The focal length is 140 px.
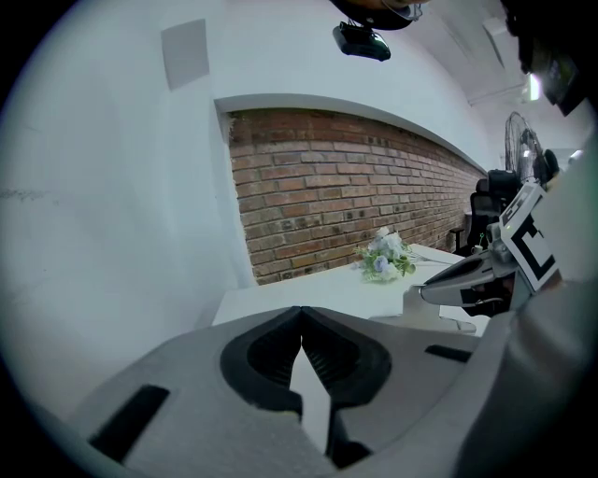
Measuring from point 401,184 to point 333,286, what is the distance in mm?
838

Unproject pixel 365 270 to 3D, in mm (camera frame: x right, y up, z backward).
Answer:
(198, -96, -397)

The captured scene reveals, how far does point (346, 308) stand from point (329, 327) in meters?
0.243

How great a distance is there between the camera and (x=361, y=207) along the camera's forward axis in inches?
27.82

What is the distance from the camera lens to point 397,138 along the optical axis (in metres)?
0.708

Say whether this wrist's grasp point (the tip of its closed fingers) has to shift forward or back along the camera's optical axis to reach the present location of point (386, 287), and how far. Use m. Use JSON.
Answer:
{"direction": "forward", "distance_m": 0.208}

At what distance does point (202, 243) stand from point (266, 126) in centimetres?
55.6

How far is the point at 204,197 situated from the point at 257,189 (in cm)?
26.0

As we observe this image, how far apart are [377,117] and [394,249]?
2.425ft

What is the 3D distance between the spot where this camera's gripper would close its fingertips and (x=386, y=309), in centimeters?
23.9

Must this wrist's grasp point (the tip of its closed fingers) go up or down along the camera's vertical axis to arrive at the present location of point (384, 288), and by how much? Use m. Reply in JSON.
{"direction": "down", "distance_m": 0.073}

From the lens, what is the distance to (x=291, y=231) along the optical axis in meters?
0.629

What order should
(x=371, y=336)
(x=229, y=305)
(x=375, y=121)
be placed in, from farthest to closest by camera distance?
1. (x=375, y=121)
2. (x=229, y=305)
3. (x=371, y=336)

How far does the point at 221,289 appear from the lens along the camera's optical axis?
385 millimetres

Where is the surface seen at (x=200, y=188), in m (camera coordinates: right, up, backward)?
(-0.273, 0.139, -0.327)

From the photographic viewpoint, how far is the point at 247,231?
0.579 meters

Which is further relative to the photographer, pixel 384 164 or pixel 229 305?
pixel 384 164

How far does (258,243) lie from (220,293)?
268mm

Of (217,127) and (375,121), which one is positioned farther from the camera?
(375,121)

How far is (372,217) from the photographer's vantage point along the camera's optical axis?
0.735 metres

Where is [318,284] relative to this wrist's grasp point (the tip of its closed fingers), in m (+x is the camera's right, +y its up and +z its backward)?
(0.044, -0.078, -0.283)

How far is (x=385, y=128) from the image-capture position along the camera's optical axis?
67.2 centimetres

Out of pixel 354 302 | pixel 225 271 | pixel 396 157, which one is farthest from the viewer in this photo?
pixel 396 157

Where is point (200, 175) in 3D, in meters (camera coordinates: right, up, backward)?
(-0.274, 0.173, -0.322)

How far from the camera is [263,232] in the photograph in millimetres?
597

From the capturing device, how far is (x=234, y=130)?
490 mm

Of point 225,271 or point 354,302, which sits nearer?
point 354,302
